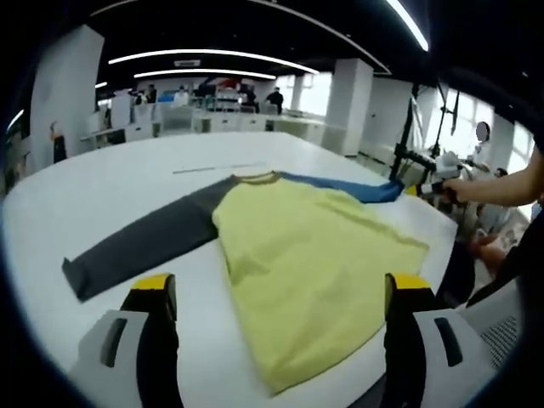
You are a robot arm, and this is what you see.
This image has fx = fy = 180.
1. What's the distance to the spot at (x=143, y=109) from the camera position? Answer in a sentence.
The range from the camera to the spot at (x=143, y=109) is 152.4 cm.
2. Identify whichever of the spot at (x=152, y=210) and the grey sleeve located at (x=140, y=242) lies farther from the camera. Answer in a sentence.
Looking at the spot at (x=152, y=210) and the grey sleeve located at (x=140, y=242), the one further back is the spot at (x=152, y=210).
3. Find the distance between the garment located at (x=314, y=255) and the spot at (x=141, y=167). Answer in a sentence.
The distance from the garment located at (x=314, y=255) to the spot at (x=141, y=167) is 58.2 cm.
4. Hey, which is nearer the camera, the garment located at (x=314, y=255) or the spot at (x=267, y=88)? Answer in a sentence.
In this photo, of the garment located at (x=314, y=255) and the spot at (x=267, y=88), the one closer to the camera is the garment located at (x=314, y=255).
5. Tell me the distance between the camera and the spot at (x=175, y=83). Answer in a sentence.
In camera coordinates, the spot at (x=175, y=83) has a depth of 437.0 cm.
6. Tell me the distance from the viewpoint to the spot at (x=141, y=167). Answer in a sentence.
The camera is separated from the spot at (x=141, y=167) by 46.3 cm.
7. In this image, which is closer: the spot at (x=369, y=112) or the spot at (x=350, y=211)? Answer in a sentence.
Of the spot at (x=369, y=112) and the spot at (x=350, y=211), the one in front from the camera's view is the spot at (x=350, y=211).
